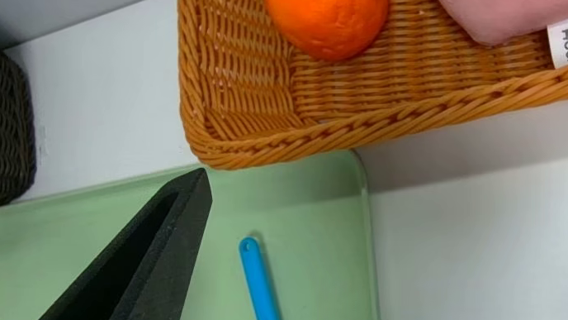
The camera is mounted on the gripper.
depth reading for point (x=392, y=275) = 13.3 in
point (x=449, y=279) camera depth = 12.5 in
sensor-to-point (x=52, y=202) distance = 19.5 in
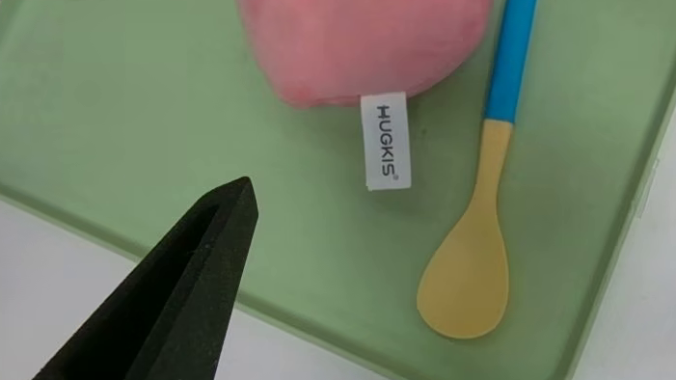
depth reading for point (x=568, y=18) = 12.1 in
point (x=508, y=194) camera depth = 11.6 in
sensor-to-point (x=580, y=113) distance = 11.5 in
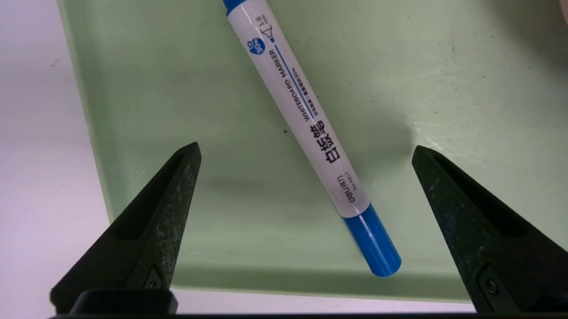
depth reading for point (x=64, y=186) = 6.1 in
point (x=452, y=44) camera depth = 4.7 in
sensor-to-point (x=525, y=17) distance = 4.5 in
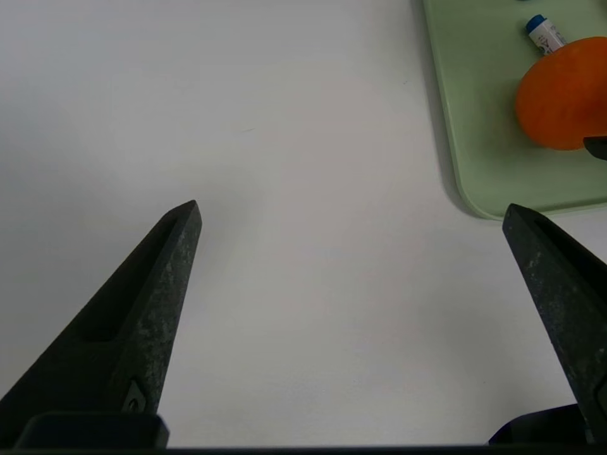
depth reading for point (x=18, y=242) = 11.2 in
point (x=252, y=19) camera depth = 12.2 in
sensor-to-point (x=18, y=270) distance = 11.1 in
